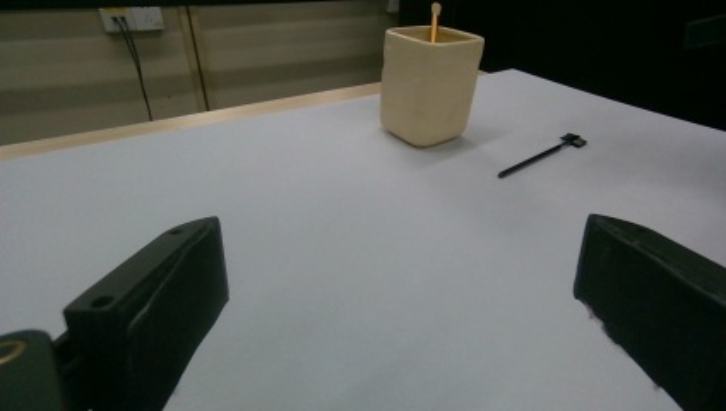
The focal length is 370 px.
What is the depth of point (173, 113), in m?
1.406
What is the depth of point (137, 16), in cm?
118.5
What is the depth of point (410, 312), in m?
0.226
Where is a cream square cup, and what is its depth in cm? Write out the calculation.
Position in the image: (430, 69)
Opposite edges: (424, 147), (434, 43)
Apparent size = sqrt((434 - 424)^2 + (147 - 43)^2) = 104 px
True size ≈ 10.5 cm
Distance = focal length * true size / apparent size = 370 * 10.5 / 104 = 37.4 cm
